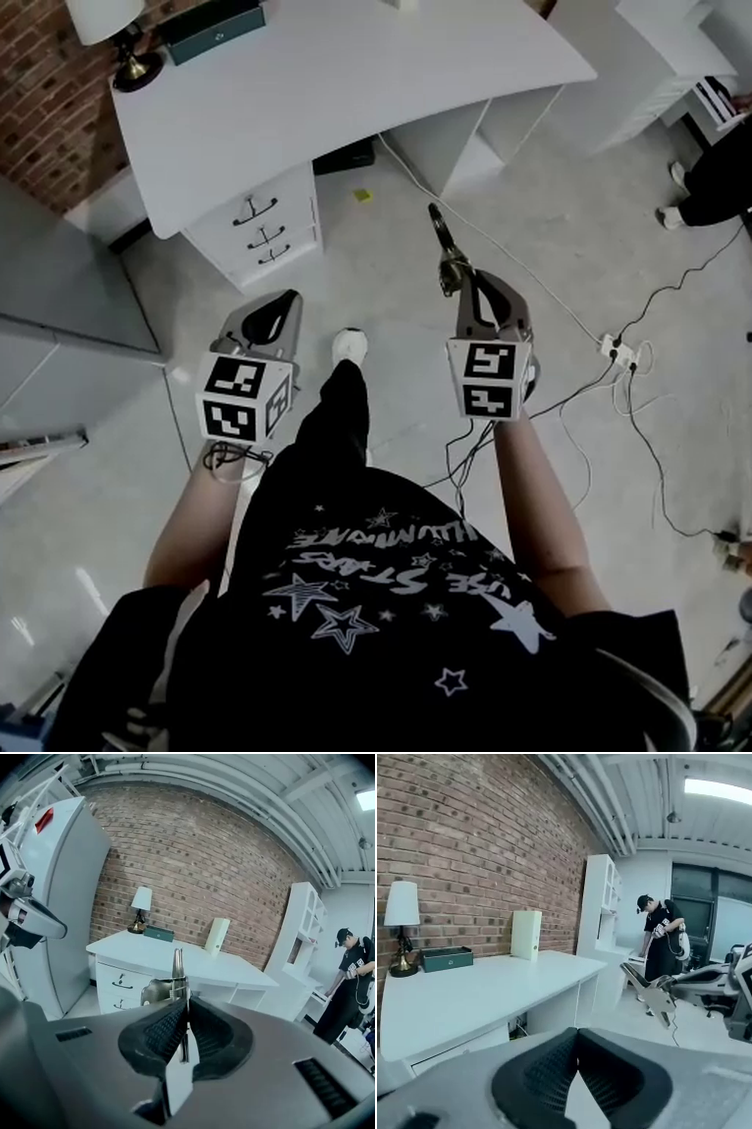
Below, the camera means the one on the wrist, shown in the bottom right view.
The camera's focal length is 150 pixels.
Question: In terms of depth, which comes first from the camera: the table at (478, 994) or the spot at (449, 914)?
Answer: The table at (478, 994)

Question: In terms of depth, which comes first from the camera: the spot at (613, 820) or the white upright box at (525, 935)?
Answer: The white upright box at (525, 935)

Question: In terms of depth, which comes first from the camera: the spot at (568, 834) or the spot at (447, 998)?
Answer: The spot at (447, 998)

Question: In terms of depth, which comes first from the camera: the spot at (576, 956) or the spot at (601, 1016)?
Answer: The spot at (576, 956)

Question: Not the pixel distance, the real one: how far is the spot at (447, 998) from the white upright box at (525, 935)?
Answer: 0.64 m

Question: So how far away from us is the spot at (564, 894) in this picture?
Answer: 1.59 m

